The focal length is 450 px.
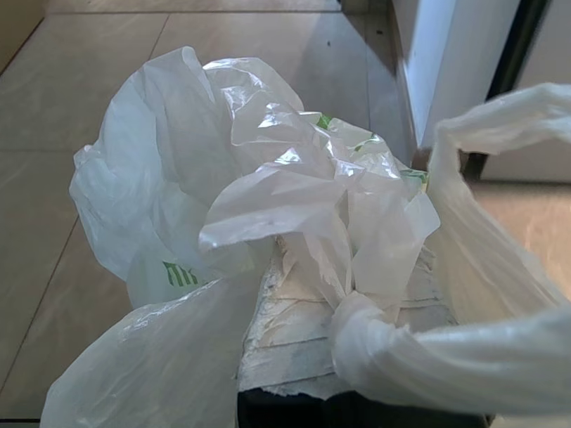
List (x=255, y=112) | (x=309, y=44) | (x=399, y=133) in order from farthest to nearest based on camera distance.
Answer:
(x=309, y=44) → (x=399, y=133) → (x=255, y=112)

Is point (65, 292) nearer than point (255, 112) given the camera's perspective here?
No

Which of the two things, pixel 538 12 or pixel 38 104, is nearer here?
pixel 538 12

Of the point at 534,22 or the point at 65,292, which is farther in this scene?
the point at 65,292

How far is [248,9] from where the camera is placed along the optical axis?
1.42m

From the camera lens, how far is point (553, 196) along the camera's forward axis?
2.982 feet

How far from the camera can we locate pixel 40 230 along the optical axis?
936mm

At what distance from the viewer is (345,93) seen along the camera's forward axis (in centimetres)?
114.3

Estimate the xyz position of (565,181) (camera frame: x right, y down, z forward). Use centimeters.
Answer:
(57.8, -6.7, 91.7)

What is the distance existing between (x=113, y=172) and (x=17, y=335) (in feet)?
2.42

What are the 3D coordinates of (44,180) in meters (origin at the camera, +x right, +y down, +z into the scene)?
(-0.535, -0.074, 1.020)

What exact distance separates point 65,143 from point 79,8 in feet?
2.14

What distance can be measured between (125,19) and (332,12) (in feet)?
2.13

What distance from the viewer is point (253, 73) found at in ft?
0.66

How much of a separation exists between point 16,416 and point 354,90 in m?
0.96

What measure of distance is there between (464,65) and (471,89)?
0.06m

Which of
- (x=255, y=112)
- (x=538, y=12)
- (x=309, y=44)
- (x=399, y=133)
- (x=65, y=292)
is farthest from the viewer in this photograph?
(x=309, y=44)

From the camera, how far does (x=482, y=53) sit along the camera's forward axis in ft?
2.43

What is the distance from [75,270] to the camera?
875 mm

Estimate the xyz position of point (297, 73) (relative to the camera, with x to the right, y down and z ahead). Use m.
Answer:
(0.033, -0.375, 1.202)

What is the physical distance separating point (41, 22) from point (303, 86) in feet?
2.95

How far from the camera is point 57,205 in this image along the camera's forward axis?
38.39 inches

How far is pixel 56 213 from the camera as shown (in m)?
0.96
